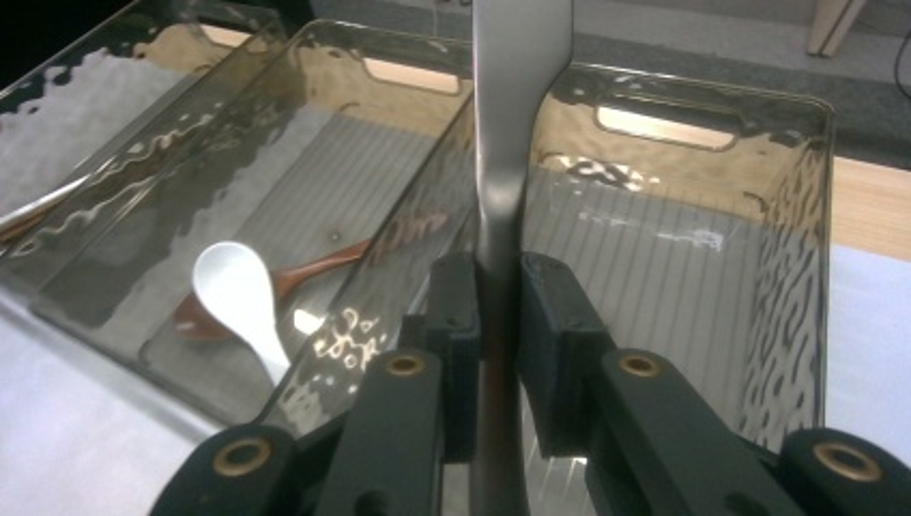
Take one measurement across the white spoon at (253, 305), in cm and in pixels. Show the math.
Actual size ≈ 3.3 cm
Opposite edges: (229, 327), (272, 288)
Size in the image = √((272 - 229)² + (327 - 288)²) = 58 px
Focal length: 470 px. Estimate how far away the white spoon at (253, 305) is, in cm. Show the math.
Distance from the camera = focal length × actual size / size in the image = 470 × 3.3 / 58 = 26.7 cm
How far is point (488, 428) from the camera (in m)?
0.09
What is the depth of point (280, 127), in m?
0.35
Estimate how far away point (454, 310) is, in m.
0.08
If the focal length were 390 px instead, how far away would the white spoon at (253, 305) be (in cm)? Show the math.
Distance from the camera = focal length × actual size / size in the image = 390 × 3.3 / 58 = 22.2 cm
